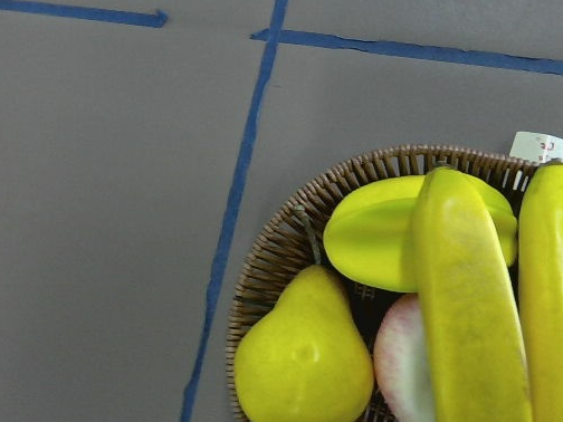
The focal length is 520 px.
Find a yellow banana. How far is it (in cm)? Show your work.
Pixel: (475, 345)
Edges: (423, 313), (514, 301)
Apparent size = √((514 - 423)² + (313 - 301)²) = 92 px
Actual size ≈ 3.8 cm
Depth = focal length × actual size / apparent size = 520 × 3.8 / 92 = 21.5 cm
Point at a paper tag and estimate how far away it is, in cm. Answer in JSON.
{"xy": [532, 146], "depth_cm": 32.3}
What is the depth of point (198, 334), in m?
0.357
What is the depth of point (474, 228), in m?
0.225
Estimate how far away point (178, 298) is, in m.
0.364
